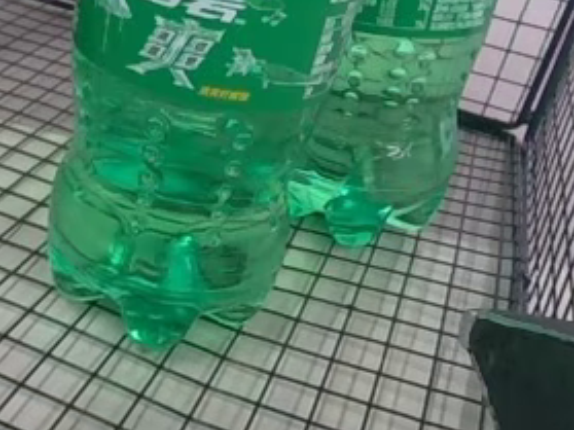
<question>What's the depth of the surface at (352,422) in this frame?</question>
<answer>20.8 cm</answer>
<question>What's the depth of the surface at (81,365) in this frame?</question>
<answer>19.7 cm</answer>
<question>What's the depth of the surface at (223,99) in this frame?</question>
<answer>17.8 cm</answer>
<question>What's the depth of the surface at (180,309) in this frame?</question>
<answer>20.1 cm</answer>
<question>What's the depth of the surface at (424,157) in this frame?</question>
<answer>27.0 cm</answer>
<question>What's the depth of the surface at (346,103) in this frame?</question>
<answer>25.4 cm</answer>
